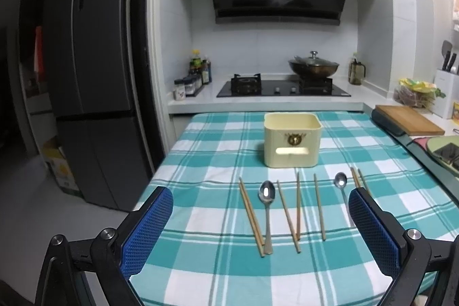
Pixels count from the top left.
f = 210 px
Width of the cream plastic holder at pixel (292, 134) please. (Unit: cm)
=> Around 15.4 cm, I'd say.
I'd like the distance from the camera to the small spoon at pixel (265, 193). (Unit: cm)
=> 48.1 cm.
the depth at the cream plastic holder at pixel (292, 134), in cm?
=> Around 55.6 cm.
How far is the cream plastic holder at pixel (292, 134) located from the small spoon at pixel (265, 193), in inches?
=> Around 6.7 in, point to point.
